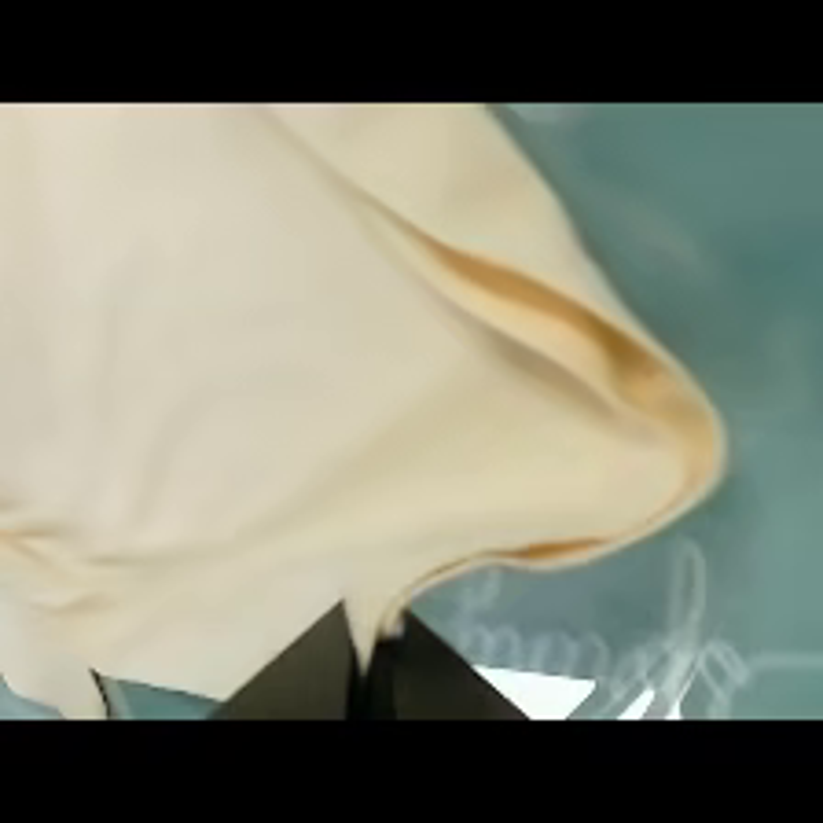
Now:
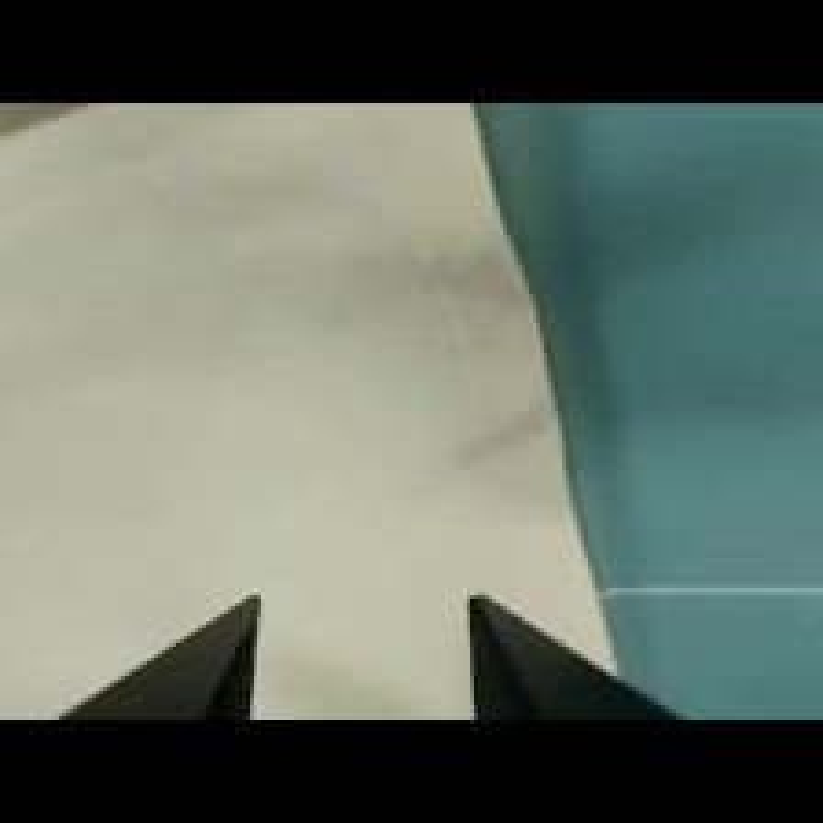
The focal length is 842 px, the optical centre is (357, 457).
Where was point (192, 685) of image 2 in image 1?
on the gripper
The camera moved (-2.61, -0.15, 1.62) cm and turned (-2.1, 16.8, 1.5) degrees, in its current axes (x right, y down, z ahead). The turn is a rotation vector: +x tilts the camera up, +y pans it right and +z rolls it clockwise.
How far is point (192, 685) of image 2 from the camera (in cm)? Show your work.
In image 1: it moves with the camera, so can't triangulate
Depth by eye ≈ 14.2 cm
